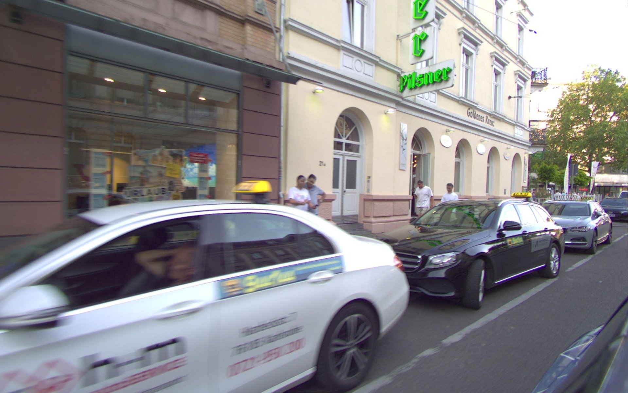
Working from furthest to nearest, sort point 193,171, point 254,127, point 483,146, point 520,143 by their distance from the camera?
point 520,143
point 483,146
point 193,171
point 254,127

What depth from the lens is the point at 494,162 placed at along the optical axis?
59.0 ft

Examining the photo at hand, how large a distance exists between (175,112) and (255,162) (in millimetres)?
2886

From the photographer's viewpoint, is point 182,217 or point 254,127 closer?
point 182,217

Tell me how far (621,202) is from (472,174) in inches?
572

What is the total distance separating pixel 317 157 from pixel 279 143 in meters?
1.48

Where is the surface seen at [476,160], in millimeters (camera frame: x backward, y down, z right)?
(-15607, -1474, 8012)

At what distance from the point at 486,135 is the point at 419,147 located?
5.13m

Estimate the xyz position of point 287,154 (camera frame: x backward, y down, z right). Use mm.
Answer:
(-8296, -934, -555)

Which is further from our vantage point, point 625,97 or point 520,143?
point 625,97

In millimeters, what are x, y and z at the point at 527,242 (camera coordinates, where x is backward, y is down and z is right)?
(-5339, 785, 3579)

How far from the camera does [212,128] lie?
6.82m

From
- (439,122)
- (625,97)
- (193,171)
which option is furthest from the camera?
(625,97)

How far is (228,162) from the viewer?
7.56 metres

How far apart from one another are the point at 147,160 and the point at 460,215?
6.46 meters

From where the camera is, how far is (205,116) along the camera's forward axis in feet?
29.4

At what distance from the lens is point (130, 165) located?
21.1 feet

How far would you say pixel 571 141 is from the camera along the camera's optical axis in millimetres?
37983

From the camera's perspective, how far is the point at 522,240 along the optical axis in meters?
5.26

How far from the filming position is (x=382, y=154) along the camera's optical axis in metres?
10.7

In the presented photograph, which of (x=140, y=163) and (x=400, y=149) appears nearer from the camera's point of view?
(x=140, y=163)

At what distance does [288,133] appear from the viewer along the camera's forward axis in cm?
828

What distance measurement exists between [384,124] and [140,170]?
7.44 m
